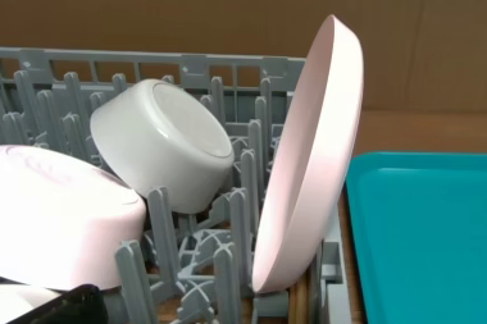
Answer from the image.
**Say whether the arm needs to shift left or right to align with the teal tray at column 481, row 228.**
right

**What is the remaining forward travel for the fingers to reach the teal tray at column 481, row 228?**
0.248 meters

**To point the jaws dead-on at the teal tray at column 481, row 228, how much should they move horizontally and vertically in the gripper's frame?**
0.162 meters to the right, 0.154 meters down

